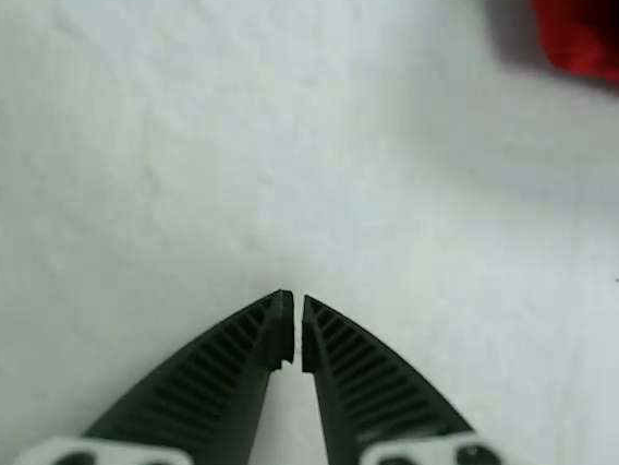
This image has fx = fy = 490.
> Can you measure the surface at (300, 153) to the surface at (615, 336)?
roughly 106 mm
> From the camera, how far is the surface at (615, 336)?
That's 142 mm.
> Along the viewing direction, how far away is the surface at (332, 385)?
Looks like 94 mm.
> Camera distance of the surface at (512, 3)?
Roughly 150 mm from the viewpoint.
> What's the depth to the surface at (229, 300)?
It's roughly 136 mm from the lens.
